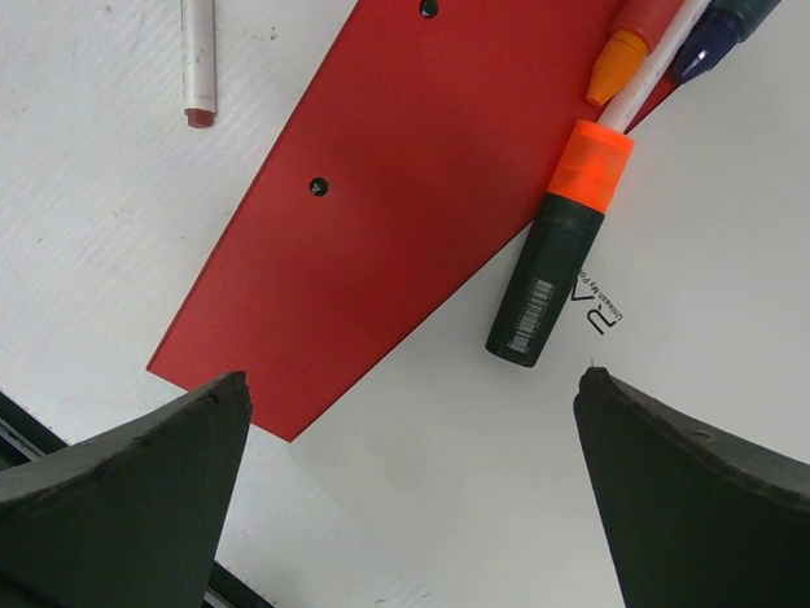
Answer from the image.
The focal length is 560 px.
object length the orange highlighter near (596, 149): 105 millimeters
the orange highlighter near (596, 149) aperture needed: 26 millimeters
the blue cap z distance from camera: 225 millimeters
